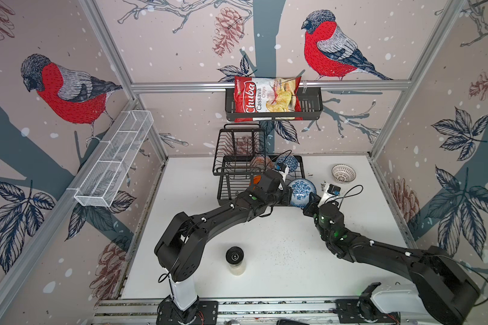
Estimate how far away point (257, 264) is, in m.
0.857
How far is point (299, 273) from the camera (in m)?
0.836
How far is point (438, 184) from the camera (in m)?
0.823
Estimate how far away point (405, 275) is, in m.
0.489
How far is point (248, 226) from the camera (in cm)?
95.9
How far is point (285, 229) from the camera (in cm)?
95.2
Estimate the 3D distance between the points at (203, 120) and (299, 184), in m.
0.596
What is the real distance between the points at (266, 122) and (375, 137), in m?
0.617
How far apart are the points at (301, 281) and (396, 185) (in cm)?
67.5
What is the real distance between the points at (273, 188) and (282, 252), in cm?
33.9
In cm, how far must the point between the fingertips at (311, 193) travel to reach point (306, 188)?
2.9
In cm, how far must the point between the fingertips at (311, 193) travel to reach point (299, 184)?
5.8
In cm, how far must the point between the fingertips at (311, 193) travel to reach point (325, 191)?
10.9
